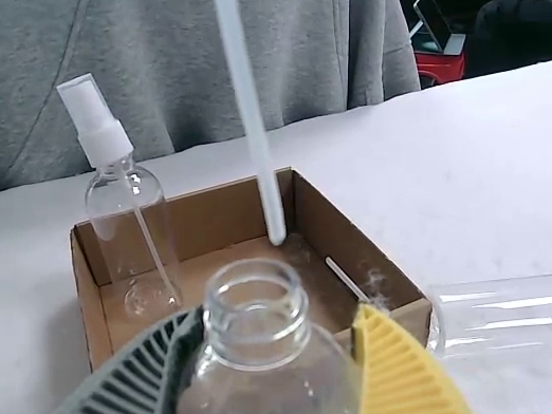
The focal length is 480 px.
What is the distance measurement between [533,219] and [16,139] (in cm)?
45.6

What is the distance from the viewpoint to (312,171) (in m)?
0.442

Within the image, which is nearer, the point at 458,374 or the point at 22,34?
the point at 458,374

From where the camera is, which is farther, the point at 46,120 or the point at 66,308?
the point at 46,120

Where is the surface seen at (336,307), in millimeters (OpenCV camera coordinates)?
(39, 65, 308)

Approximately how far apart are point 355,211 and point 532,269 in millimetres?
128

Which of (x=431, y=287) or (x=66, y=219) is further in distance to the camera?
(x=66, y=219)

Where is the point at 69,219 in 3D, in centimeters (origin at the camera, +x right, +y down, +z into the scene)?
(-18.6, 1.1, 42.2)

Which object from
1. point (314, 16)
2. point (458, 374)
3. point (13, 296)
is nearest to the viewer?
point (458, 374)

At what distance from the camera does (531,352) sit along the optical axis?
0.256 metres

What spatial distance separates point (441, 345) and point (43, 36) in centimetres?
39.3

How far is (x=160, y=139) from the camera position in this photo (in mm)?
506

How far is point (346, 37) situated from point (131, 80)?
0.721ft

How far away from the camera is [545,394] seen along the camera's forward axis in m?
0.235

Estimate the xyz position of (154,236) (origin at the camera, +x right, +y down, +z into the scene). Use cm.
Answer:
(-7.6, 1.8, 29.5)

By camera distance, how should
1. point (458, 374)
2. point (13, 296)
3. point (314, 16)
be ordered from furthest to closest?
point (314, 16)
point (13, 296)
point (458, 374)

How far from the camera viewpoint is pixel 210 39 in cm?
46.6

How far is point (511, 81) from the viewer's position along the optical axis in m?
0.569

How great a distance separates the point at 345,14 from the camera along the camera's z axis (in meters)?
0.486

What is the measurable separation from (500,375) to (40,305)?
294mm

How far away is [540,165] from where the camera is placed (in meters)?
0.405

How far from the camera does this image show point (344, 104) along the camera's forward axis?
21.66 inches
